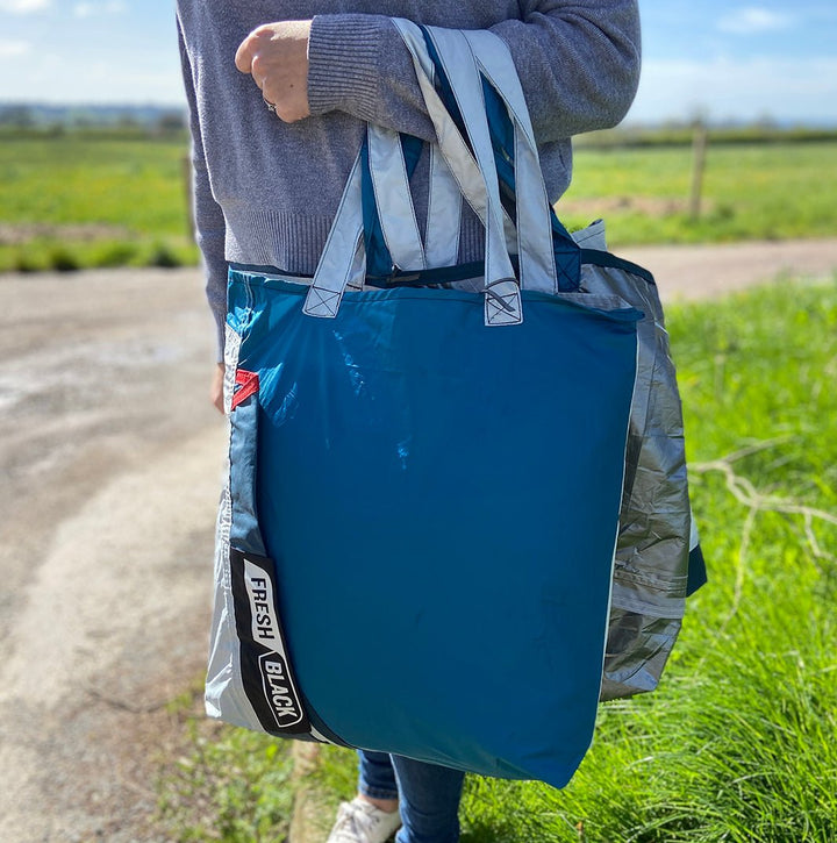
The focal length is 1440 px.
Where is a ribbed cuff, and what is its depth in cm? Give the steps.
Position in the image: (345, 63)
Edge pixels: (338, 109), (352, 14)
Span in the image = sqrt((352 - 338)^2 + (109 - 14)^2) = 96 px
Physical span: about 9.5 cm
Distance from the camera = focal length * physical span / span in the image = 1440 * 9.5 / 96 = 142.5 cm
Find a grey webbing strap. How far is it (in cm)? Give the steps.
Position in the image: (484, 151)
Edge pixels: (453, 30), (512, 323)
Span in the image = sqrt((512 - 453)^2 + (323 - 30)^2) = 299 px
Physical span: about 29.3 cm
Distance from the camera = focal length * physical span / span in the image = 1440 * 29.3 / 299 = 141.1 cm
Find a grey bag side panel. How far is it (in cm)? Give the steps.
Position in the image: (646, 500)
Edge pixels: (601, 224), (650, 688)
Span in the image = sqrt((650 - 601)^2 + (688 - 224)^2) = 467 px
Physical span: about 47.0 cm
Distance from the camera = focal length * physical span / span in the image = 1440 * 47.0 / 467 = 144.9 cm
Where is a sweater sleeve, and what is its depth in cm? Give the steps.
Position in the image: (206, 211)
Edge pixels: (178, 20), (222, 359)
Span in the image = sqrt((222 - 178)^2 + (359 - 20)^2) = 342 px
Physical span: about 40.2 cm
Distance from the camera = focal length * physical span / span in the image = 1440 * 40.2 / 342 = 169.3 cm
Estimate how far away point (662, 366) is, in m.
1.41
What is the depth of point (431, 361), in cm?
135.3
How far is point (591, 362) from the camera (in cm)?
134.6
